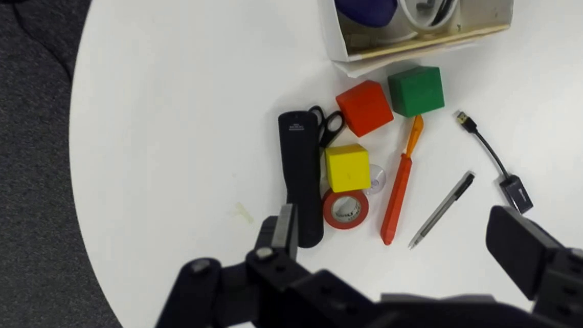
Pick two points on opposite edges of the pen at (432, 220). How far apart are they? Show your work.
Real size ≈ 14.9 cm
Edge pixels: (410, 248), (473, 172)
Size in pixels = sqrt((473 - 410)^2 + (248 - 172)^2) = 99 px
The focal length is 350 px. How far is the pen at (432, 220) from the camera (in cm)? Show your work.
Distance = focal length * real size / size in pixels = 350 * 14.9 / 99 = 52.7 cm
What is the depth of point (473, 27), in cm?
41.9
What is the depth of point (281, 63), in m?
0.433
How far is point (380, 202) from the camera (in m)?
0.515
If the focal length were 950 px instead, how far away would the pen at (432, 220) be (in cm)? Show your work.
Distance = focal length * real size / size in pixels = 950 * 14.9 / 99 = 143.0 cm
